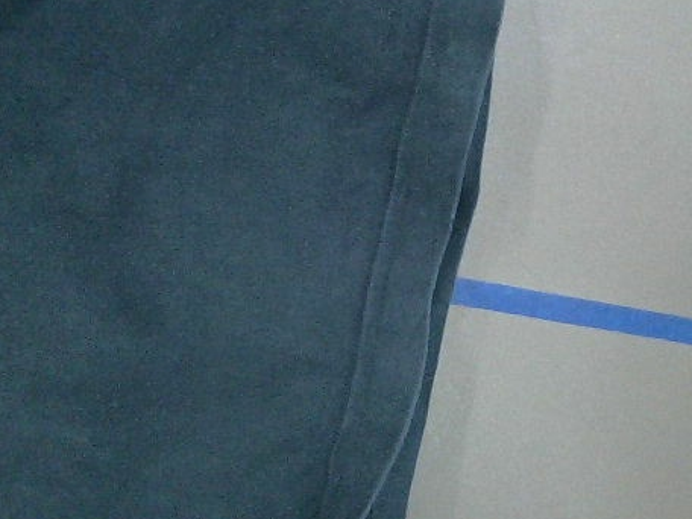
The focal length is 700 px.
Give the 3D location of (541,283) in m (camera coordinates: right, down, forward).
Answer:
(0.069, 0.008, 0.245)

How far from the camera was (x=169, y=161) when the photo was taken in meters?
0.22

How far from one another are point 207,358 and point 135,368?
0.074ft

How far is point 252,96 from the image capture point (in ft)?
0.72

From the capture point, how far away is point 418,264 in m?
0.23

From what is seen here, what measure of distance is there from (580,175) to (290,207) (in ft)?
0.33

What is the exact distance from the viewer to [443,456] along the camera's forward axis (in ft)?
0.82

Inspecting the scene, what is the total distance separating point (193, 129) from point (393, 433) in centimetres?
11.7

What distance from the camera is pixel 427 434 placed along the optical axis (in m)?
0.25

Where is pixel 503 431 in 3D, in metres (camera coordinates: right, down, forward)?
(0.057, 0.062, 0.252)

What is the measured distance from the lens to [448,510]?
0.25 m

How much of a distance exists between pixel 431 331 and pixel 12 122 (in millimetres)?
146

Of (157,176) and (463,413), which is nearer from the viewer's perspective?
(157,176)

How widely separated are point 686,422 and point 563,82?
0.14 m

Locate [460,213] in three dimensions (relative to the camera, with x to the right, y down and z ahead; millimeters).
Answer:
(37, -15, 227)

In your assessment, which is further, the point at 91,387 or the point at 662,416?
the point at 662,416

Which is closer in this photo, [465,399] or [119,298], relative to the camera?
[119,298]

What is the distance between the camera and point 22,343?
0.23 metres

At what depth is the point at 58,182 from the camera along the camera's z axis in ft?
0.72

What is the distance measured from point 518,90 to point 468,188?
0.04m

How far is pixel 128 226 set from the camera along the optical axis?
0.22 m
